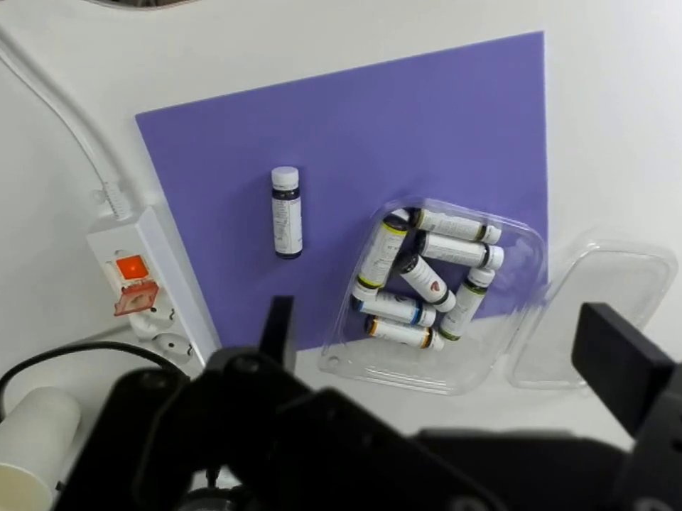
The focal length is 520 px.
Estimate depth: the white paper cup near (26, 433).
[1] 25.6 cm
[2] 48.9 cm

2

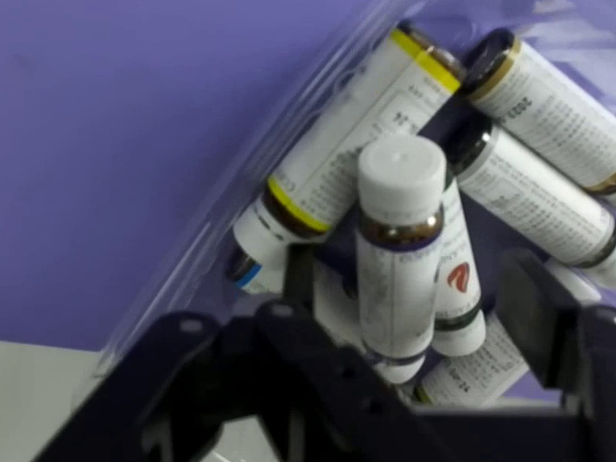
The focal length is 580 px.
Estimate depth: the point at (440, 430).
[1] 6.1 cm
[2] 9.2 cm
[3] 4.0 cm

2

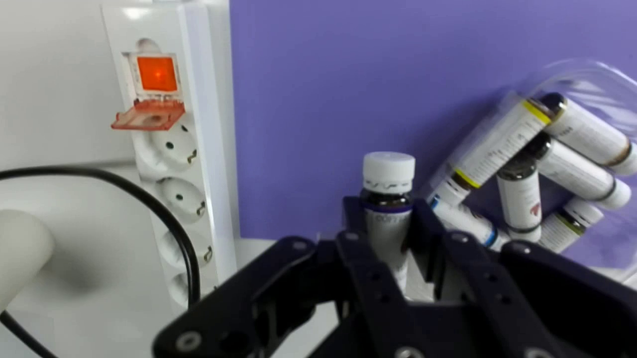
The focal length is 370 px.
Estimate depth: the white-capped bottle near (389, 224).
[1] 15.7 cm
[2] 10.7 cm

1

